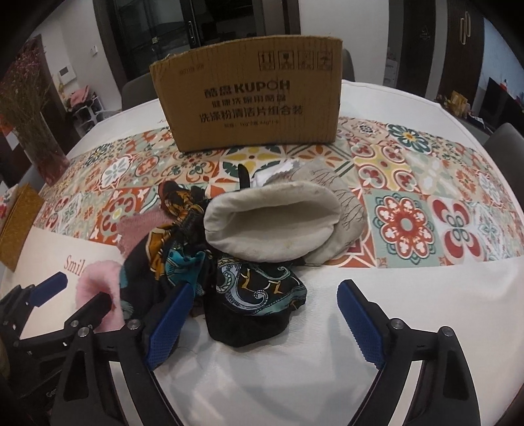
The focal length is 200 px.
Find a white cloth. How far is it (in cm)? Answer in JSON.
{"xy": [279, 222], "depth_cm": 14.3}
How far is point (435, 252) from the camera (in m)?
0.15
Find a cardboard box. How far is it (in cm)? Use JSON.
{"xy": [273, 89], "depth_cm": 19.5}
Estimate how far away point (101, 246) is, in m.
0.20
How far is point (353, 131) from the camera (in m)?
0.28
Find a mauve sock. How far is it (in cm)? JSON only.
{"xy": [131, 228], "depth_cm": 17.0}
